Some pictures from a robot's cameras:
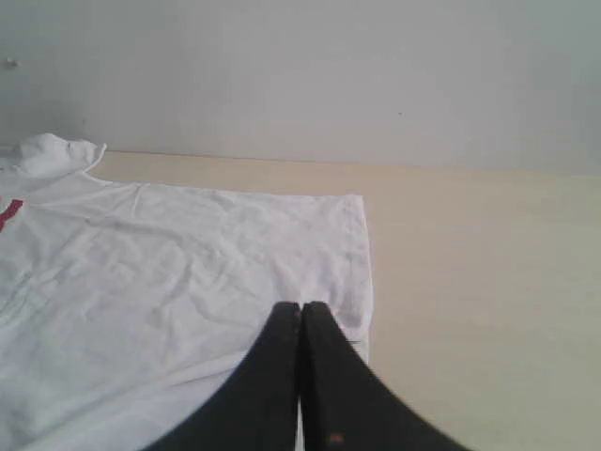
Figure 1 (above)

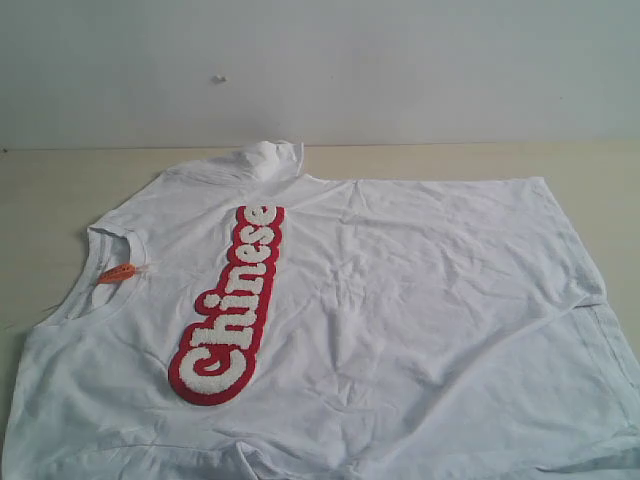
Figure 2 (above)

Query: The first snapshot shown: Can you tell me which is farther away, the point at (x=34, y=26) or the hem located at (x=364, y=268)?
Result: the point at (x=34, y=26)
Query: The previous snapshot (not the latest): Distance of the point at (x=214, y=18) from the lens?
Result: 57.9 cm
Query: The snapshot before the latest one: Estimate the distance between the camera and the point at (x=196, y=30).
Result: 59.0 cm
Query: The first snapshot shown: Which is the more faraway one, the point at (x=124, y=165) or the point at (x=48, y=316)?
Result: the point at (x=124, y=165)
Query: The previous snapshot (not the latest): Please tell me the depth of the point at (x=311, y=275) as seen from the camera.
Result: 45.1 cm
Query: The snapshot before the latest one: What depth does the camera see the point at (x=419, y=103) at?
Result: 62.6 cm
